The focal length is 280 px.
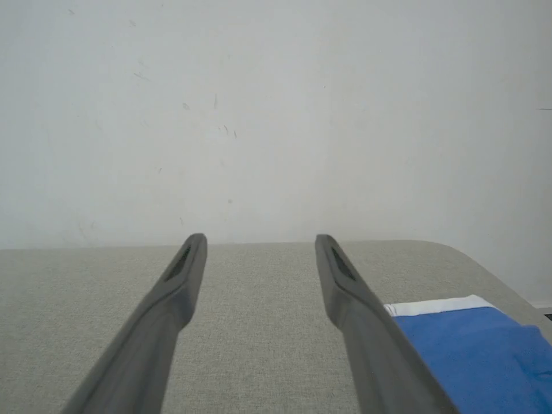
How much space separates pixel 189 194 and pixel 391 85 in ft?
1.597

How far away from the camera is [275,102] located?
1.890 ft

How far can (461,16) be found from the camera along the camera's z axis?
520 mm

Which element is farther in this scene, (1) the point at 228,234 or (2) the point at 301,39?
(1) the point at 228,234

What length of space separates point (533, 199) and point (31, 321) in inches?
37.90

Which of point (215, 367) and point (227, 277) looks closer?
point (215, 367)

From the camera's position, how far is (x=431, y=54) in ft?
1.787

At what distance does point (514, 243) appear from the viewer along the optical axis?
70.1cm

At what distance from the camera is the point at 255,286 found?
0.388m

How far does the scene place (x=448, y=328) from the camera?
25.2 cm

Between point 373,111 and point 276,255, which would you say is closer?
point 276,255

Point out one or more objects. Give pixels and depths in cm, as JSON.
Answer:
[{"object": "shorts", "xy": [483, 356], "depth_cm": 22.9}]

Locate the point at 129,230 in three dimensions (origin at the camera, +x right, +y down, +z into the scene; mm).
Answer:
(-365, 58, 690)

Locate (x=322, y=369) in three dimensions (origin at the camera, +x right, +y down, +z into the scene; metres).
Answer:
(0.044, 0.155, 0.271)

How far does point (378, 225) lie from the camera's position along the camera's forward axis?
2.238 feet

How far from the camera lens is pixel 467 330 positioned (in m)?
0.247

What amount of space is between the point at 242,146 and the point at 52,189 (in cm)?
47.7

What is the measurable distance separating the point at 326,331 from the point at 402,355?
0.898 ft
